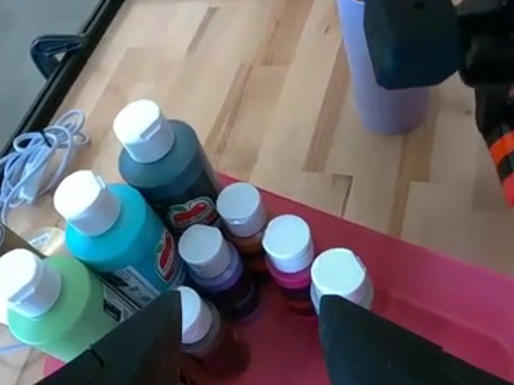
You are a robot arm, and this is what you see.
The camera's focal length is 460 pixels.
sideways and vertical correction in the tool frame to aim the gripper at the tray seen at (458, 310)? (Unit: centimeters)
right: 14.7 / down: 8.9
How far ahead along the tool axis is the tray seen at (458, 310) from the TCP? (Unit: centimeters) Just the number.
15.6
